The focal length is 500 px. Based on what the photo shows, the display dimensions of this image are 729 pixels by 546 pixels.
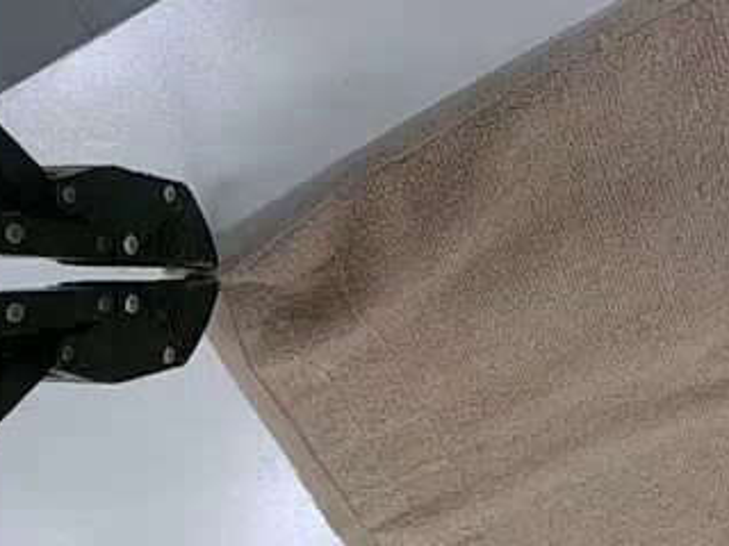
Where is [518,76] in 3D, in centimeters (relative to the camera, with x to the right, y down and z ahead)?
(6.5, -8.4, 20.7)

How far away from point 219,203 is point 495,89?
130 mm

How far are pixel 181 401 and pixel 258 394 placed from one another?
0.127 ft

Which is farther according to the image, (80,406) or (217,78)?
(80,406)

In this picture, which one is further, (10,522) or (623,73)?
(10,522)

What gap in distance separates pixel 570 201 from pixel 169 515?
26.8cm

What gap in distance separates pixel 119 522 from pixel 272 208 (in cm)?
19.8

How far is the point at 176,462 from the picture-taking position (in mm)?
263

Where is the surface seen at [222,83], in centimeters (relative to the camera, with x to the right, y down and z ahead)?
(-5.9, -7.9, 20.6)

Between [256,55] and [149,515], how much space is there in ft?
0.804

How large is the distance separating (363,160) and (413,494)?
0.612ft

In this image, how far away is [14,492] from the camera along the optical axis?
26.8cm

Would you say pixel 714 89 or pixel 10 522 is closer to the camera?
pixel 714 89

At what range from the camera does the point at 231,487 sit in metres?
0.269

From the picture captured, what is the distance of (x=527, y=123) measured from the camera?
21.4 cm

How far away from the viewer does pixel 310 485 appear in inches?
10.63

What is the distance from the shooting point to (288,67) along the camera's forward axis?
203mm

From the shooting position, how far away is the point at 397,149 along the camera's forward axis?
0.215 metres

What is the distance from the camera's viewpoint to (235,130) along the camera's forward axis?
21.3 centimetres

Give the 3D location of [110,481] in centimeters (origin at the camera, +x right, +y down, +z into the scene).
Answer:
(-13.5, 11.1, 26.6)

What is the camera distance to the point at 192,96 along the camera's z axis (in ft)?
0.683
